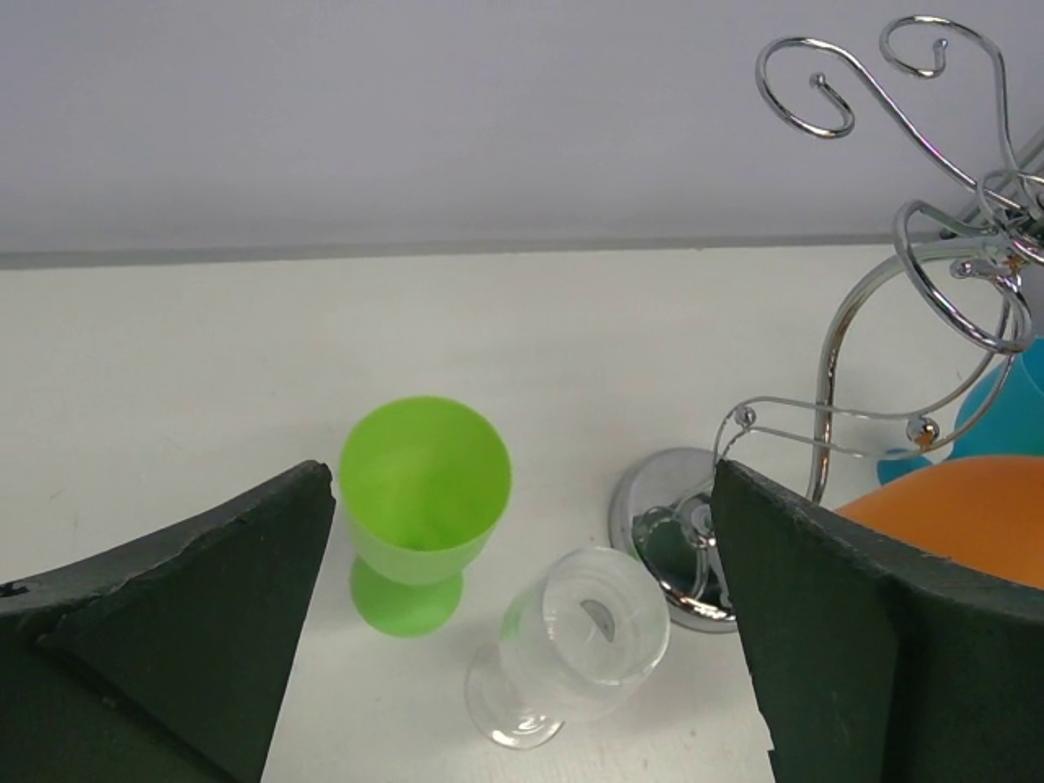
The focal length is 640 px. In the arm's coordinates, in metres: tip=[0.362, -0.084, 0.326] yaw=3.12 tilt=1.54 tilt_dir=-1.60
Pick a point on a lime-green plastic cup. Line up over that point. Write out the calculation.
Lime-green plastic cup: at (426, 465)
Where the gripper would land: (416, 729)
Offset right in the picture ≈ -0.016 m
Offset up in the picture ≈ 0.114 m
Picture right, in the arm's axes = (cos(yaw), sin(yaw)) = (cos(3.12), sin(3.12)) = (-1.000, 0.022)
Picture up, in the arm's axes = (-sin(yaw), cos(yaw)) = (-0.022, -1.000)
Move = offset right × picture right + offset up × picture up = -0.016 × (-1.000, 0.022) + 0.114 × (-0.022, -1.000) = (0.013, -0.114) m
Target = tip + move = (0.362, -0.084) + (0.013, -0.114) = (0.375, -0.198) m
Length of the move = √(0.013² + (-0.114)²) = 0.115 m
Lined up already (within 0.02 m)? 0.115 ≥ 0.02, so no
